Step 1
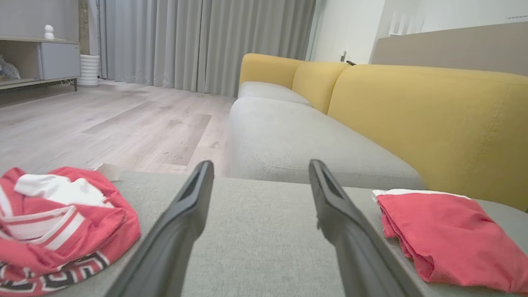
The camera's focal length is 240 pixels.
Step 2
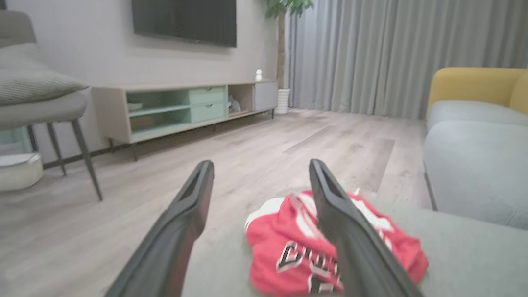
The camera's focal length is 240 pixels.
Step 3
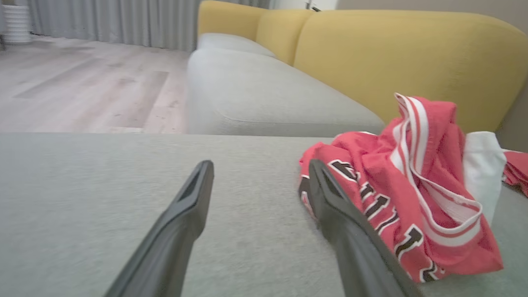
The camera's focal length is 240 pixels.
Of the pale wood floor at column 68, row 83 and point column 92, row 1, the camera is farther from point column 92, row 1.
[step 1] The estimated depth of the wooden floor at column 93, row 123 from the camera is 1.678 m.
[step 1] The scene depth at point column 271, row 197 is 0.398 m.
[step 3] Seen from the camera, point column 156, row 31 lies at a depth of 3.174 m.
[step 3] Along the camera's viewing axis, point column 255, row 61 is 1.120 m out.
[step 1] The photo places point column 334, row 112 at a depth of 1.612 m.
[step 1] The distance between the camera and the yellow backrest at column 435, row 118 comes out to 0.788 m.
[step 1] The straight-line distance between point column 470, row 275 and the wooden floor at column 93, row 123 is 2.058 m.
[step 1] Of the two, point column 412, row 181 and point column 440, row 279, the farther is point column 412, row 181.
